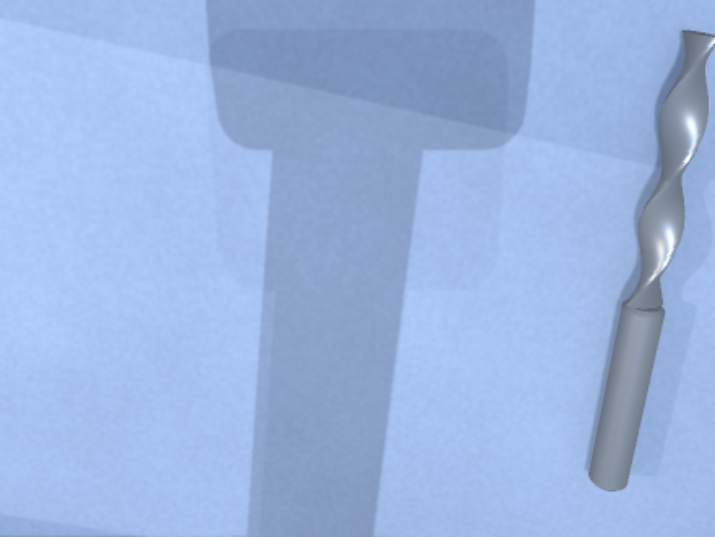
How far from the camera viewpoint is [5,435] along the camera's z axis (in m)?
0.101

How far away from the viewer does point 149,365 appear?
97mm

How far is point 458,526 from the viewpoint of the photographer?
0.106 metres

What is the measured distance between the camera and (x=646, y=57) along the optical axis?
3.21 inches

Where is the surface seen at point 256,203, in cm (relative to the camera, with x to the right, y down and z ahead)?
(-1.1, -0.7, 8.8)

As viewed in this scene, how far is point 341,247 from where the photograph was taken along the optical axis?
0.090m

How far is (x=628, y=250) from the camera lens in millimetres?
90

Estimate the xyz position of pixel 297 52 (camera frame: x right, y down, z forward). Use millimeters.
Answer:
(-6, -22, 82)

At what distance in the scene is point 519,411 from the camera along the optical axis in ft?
0.325

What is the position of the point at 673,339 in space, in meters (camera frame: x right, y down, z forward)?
(0.037, 0.008, 0.095)

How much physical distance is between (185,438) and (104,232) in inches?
1.09

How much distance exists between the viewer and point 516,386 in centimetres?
9.8

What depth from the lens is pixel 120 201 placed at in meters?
0.088
